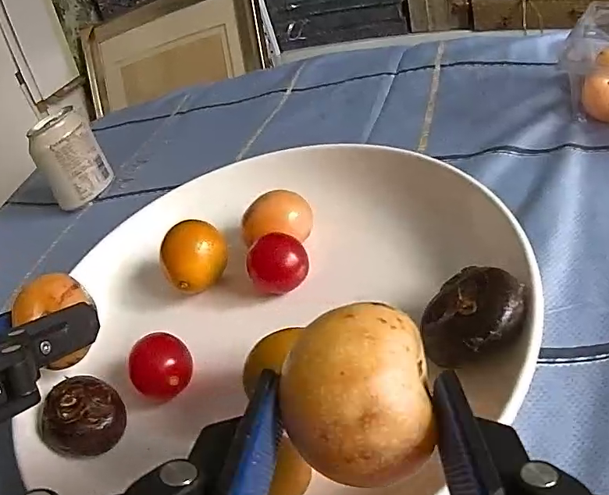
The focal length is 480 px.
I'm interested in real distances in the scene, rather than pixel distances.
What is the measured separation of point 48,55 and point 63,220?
123.5 cm

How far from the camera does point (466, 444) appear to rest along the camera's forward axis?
0.08m

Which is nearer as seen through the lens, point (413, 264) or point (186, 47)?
point (413, 264)

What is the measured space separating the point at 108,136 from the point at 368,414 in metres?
0.58

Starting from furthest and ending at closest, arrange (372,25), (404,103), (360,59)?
1. (372,25)
2. (360,59)
3. (404,103)

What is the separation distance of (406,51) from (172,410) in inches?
16.81

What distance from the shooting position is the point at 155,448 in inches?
7.59

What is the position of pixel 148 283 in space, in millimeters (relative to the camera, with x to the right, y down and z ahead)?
(-96, 22, 285)

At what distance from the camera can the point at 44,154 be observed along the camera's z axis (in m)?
0.39

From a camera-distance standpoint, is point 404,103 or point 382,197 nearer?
point 382,197

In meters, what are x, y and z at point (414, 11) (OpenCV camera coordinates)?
(0.276, -0.630, 1.140)

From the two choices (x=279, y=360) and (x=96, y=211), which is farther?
(x=96, y=211)

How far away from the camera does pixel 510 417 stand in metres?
0.13

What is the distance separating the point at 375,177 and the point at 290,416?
19.1 cm

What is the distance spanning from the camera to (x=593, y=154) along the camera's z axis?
0.878 feet

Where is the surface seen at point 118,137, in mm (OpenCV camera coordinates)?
(-234, -138, 557)

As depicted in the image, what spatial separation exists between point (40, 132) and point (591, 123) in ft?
1.51

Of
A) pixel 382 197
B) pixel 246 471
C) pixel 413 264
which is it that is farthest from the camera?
pixel 382 197

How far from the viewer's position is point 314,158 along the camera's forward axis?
29.5 cm

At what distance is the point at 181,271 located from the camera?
247 millimetres

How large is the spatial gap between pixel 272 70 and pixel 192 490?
54.2 centimetres

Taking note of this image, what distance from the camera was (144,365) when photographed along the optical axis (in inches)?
7.90

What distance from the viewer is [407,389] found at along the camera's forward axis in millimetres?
100
